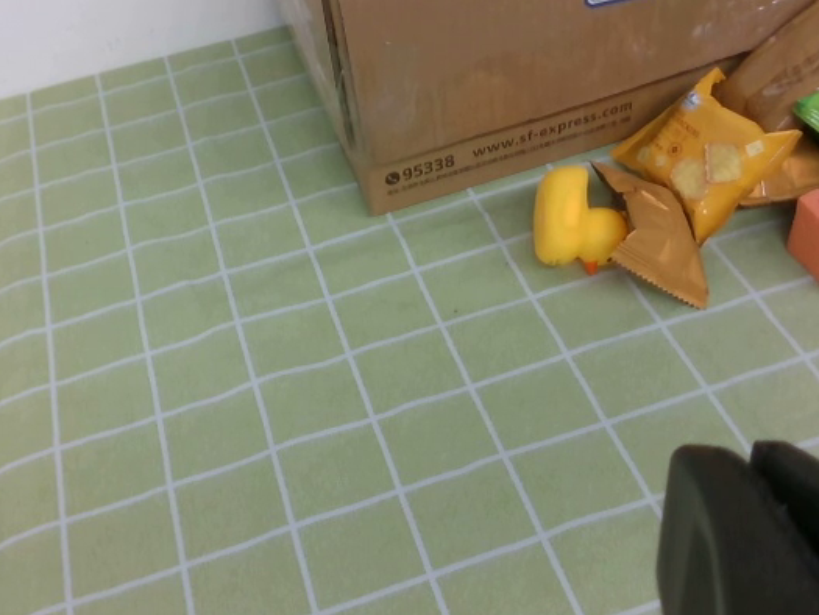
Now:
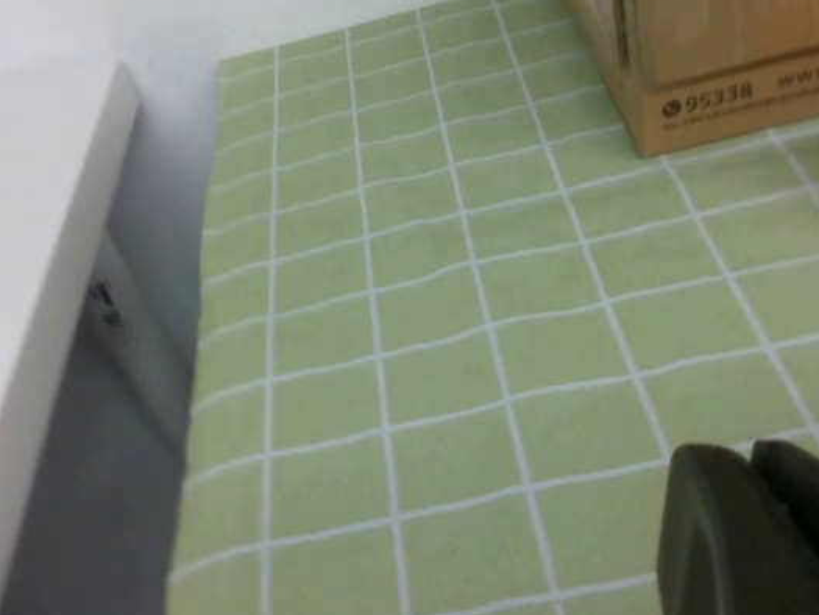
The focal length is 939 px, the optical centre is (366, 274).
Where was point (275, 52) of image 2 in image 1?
[27, 100]
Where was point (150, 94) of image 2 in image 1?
out of view
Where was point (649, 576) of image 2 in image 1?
[385, 591]
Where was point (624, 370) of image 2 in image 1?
[365, 415]
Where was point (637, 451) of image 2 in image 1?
[375, 486]
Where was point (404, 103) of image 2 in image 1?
[162, 159]
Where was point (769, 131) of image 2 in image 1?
[470, 191]
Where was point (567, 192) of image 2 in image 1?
[312, 250]
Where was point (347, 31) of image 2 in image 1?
[97, 79]
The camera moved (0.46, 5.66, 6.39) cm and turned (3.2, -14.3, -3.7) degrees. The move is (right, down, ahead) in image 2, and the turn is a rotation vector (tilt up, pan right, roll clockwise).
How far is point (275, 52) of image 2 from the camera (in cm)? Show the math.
Match in image 1: (27, 100)
Lens distortion: small
Without the rotation = (27, 100) rotated by (-3.2, 14.3, 3.7) degrees = (286, 149)
Shift in y = 149 - 52 = 97 px
Pixels from centre = 149 - 274 = -125 px
Depth = (focal length * move down - pixels from centre * move ahead) / shift = (939 * 5.66 - (-125) * 6.39) / 97 = (5314.74 - (-798.75)) / 97 = 6113.49 / 97 = 63.0 cm
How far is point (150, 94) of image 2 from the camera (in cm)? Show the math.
Match in image 1: out of view, so can't triangulate
Depth: about 65.4 cm
